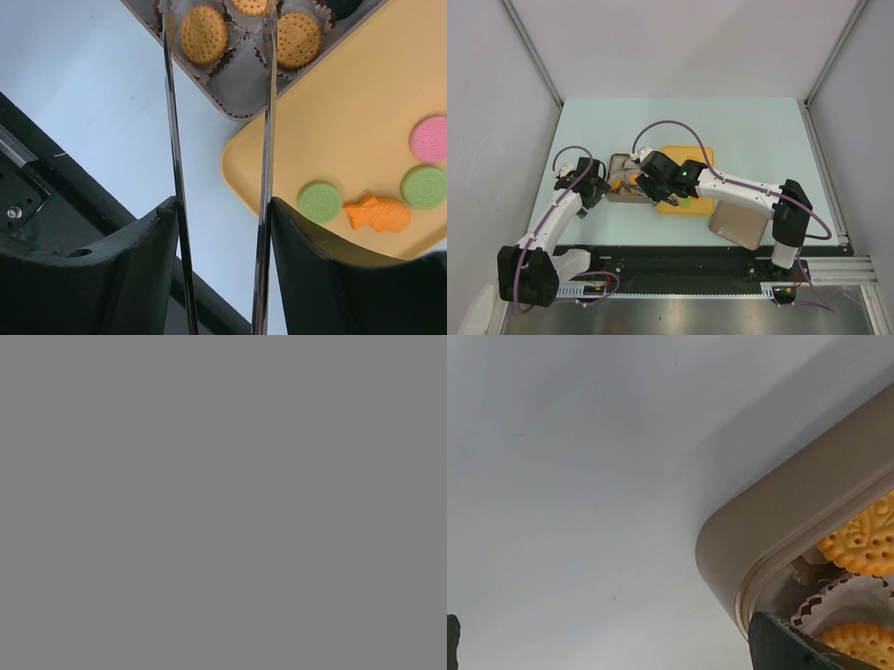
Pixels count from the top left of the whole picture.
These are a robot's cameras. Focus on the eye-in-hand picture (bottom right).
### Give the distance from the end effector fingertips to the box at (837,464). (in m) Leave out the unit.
0.101

